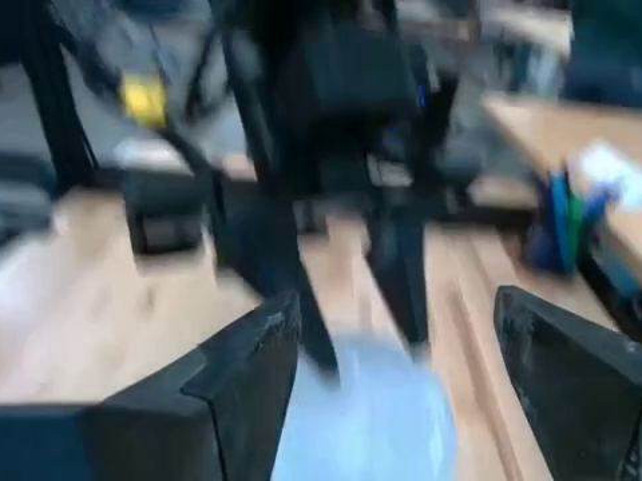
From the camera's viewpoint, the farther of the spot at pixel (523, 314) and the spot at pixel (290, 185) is the spot at pixel (290, 185).
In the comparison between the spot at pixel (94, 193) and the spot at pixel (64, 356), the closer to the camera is the spot at pixel (64, 356).
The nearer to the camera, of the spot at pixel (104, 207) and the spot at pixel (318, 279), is the spot at pixel (318, 279).
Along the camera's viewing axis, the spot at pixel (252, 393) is 72 millimeters out.
